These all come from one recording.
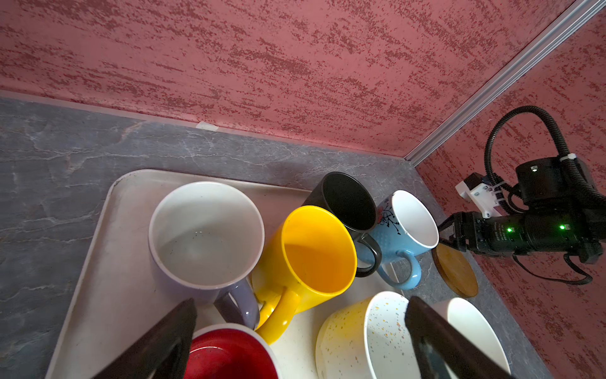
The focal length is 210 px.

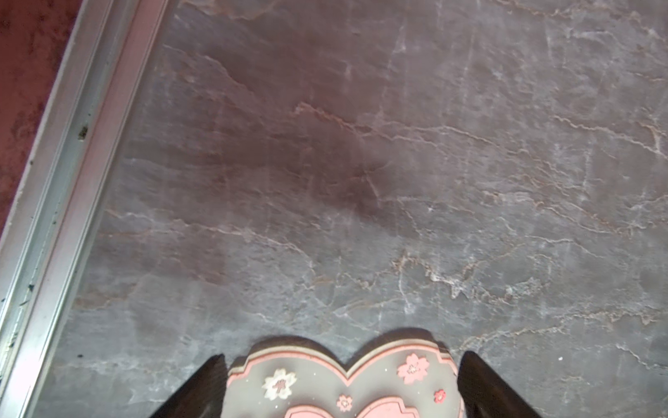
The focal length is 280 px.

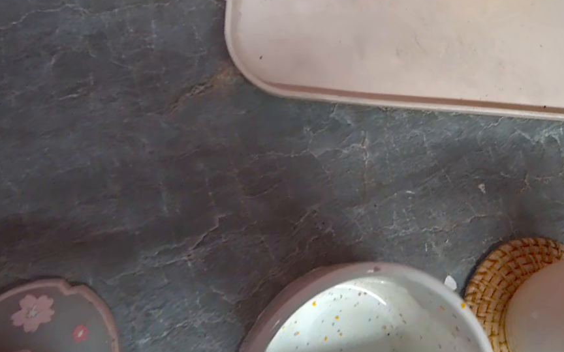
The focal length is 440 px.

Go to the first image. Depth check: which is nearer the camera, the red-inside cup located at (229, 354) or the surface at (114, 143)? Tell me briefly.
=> Closer: the red-inside cup located at (229, 354)
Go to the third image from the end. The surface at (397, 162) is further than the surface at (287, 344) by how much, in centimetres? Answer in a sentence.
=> I'd say 38.6 cm.
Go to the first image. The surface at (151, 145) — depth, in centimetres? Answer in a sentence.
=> The camera is 28.6 cm from the surface at (151, 145).
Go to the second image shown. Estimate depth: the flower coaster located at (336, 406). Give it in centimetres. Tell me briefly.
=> Roughly 13.2 cm from the viewpoint.
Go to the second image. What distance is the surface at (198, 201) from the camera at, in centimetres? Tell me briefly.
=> Estimated at 11.9 cm.
